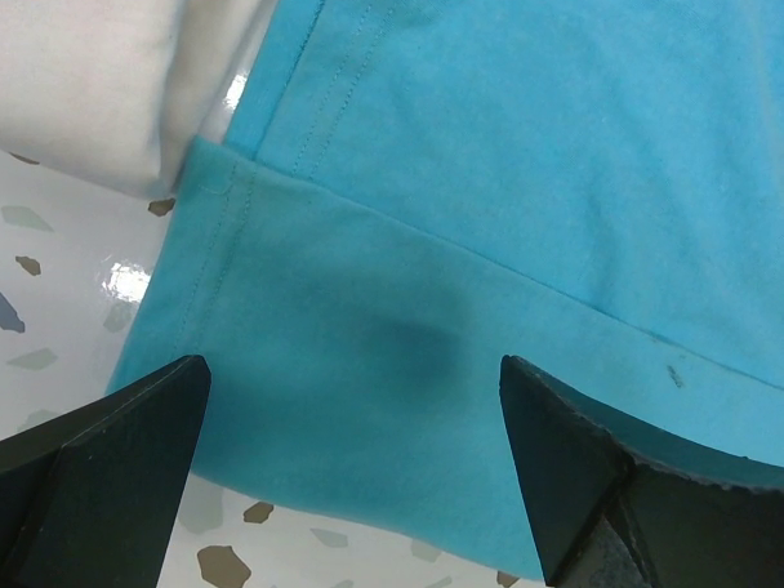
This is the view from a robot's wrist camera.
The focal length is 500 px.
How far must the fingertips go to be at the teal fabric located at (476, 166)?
about 7.7 cm
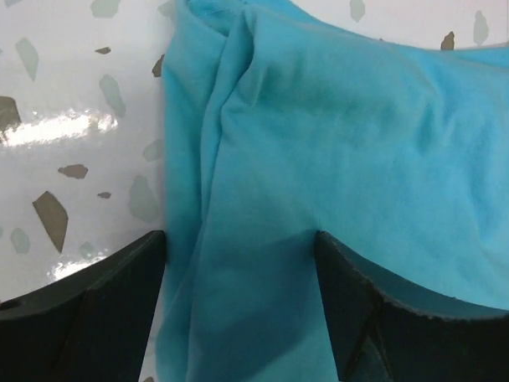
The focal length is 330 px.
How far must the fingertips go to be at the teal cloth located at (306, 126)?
about 5.8 cm
